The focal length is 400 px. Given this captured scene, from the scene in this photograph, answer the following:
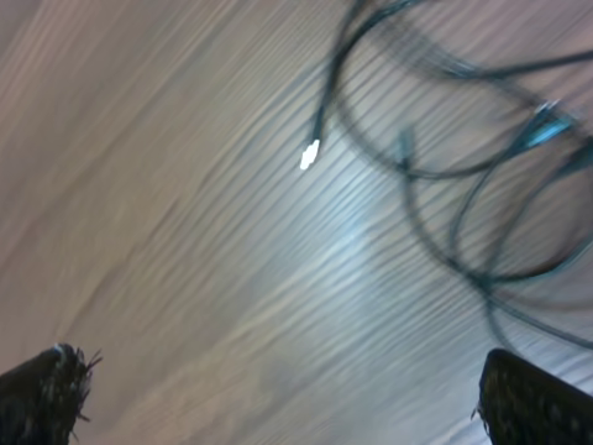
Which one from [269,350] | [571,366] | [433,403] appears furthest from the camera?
[269,350]

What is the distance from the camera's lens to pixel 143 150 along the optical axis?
1.213 feet

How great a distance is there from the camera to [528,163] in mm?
280

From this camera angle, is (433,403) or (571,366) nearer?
(571,366)

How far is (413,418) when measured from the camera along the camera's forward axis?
31.6 cm

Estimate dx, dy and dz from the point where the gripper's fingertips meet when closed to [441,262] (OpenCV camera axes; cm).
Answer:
(11.0, -0.4, 20.6)

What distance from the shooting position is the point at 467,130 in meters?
0.289

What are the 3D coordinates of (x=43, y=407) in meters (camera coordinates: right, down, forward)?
(-0.050, 0.037, 0.078)

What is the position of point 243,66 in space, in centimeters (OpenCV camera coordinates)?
(-4.4, -13.2, 33.5)

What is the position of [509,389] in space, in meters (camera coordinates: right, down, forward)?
(0.045, 0.035, 0.085)

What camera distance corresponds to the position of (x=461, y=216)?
29.5cm

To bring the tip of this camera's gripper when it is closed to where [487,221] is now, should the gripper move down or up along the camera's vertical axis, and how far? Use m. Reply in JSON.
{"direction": "up", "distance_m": 0.035}

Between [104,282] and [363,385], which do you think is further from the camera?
[104,282]

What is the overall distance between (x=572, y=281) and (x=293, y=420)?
243 mm

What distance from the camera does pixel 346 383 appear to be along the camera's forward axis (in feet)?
1.079

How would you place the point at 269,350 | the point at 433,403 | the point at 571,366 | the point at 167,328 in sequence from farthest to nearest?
the point at 167,328 > the point at 269,350 > the point at 433,403 > the point at 571,366

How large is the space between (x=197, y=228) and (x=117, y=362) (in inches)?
6.57

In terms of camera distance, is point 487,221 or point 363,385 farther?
point 363,385

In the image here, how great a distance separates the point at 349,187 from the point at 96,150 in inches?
9.82

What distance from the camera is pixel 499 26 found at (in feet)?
0.913

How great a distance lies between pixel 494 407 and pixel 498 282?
0.224 metres

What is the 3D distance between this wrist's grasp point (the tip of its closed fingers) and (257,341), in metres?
0.266

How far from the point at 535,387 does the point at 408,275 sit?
23.5 cm

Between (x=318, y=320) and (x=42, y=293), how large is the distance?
0.992ft

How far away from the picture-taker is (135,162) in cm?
37.4

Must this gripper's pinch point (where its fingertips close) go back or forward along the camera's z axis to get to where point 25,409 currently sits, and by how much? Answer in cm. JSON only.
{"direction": "back", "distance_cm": 2.3}

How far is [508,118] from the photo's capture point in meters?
0.281
